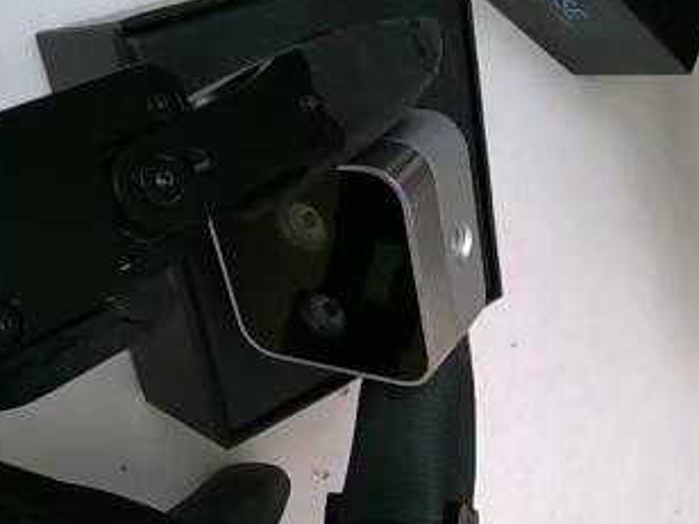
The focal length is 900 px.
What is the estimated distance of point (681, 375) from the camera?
0.380 meters

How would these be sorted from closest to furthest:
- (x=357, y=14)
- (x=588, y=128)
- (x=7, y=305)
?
(x=7, y=305) → (x=357, y=14) → (x=588, y=128)

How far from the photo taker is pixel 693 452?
0.402 metres

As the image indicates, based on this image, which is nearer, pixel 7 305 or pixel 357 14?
pixel 7 305

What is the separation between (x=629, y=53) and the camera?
267 mm

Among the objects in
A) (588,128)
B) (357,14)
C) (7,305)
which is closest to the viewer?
(7,305)

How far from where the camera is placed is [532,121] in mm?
288

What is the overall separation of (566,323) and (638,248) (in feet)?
0.147

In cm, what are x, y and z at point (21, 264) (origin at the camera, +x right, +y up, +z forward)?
(-3.0, 0.0, 7.8)

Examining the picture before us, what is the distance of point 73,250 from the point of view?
3.23 inches

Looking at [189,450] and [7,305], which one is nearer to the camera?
[7,305]

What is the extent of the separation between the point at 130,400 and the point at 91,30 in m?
0.090

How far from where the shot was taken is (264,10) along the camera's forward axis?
0.171 metres

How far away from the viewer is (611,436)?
35.6 centimetres

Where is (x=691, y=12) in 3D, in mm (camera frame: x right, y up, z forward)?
(93, 67, 261)

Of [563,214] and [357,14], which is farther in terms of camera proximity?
[563,214]

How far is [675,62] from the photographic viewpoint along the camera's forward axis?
0.864ft

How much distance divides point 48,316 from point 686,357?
1.131ft

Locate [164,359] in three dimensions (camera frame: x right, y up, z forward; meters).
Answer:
(-0.040, -0.021, 0.189)

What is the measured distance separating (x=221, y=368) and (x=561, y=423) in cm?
18.8

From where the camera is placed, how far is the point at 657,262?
35.1cm

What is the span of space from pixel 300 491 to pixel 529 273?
0.354ft
